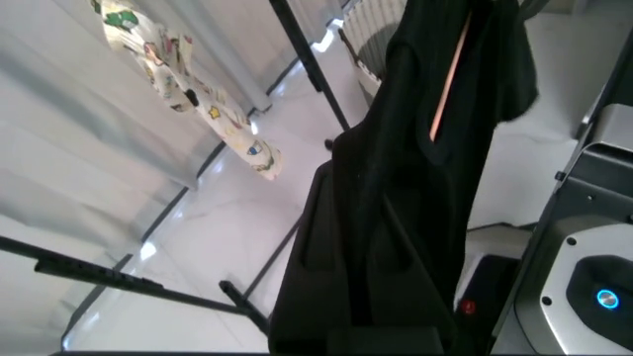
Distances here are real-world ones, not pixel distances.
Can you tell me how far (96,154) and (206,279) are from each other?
2.204 ft

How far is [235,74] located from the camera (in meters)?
1.48

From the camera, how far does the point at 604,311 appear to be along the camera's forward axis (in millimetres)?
277

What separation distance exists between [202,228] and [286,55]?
39.49 inches

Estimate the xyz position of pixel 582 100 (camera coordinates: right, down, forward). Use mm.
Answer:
(920, -278, 1097)

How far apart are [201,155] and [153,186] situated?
0.27 meters

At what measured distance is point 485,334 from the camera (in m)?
0.70

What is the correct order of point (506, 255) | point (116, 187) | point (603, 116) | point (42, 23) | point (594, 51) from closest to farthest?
point (603, 116) → point (506, 255) → point (42, 23) → point (594, 51) → point (116, 187)

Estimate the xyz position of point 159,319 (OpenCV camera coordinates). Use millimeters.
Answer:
(-643, 577, 1320)

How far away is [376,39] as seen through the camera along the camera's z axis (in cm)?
120.8

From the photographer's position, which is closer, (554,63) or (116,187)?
(554,63)

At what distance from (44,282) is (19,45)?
37.19 inches

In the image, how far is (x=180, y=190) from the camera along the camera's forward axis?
1.60 m

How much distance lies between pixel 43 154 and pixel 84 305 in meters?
0.74

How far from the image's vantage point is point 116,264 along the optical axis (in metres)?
1.50

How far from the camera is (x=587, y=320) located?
0.886 ft

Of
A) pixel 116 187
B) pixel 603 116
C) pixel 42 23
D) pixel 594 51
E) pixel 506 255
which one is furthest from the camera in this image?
pixel 116 187

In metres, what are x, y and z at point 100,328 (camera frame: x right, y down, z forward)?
(-0.951, 0.657, 1.407)

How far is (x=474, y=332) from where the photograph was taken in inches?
27.75

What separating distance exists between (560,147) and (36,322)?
215.3cm

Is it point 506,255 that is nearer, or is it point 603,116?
point 603,116

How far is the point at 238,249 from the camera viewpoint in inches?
52.89

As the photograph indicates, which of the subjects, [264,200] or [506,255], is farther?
[264,200]
